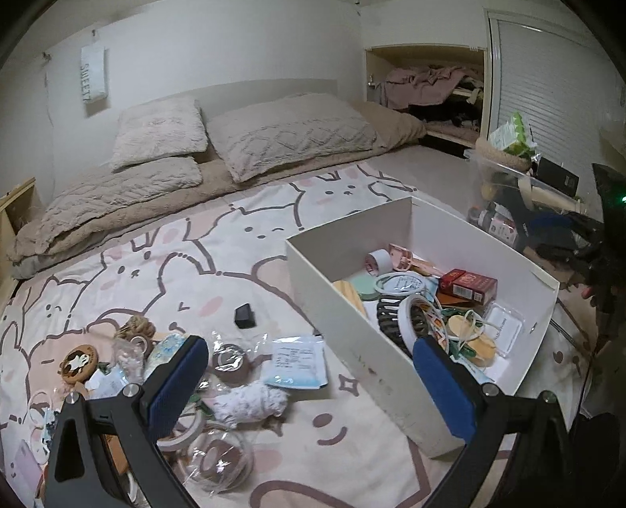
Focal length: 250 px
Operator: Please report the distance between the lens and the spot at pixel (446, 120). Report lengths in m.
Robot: Roughly 1.099 m.
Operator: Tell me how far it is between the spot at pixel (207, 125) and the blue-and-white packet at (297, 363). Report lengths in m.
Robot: They're about 1.029 m apart.
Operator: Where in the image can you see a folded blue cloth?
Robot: I can't see the folded blue cloth here.
